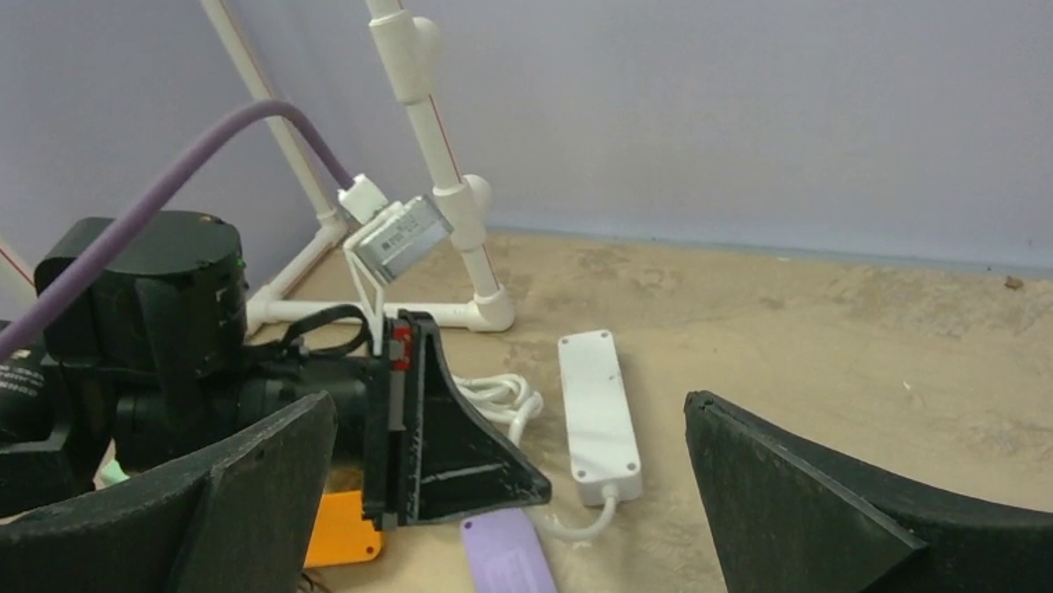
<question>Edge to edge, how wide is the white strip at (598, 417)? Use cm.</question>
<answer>5.0</answer>
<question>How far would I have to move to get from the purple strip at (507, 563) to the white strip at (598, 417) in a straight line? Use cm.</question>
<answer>12.9</answer>
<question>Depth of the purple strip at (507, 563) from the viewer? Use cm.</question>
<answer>40.0</answer>
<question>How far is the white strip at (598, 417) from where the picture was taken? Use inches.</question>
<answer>18.5</answer>
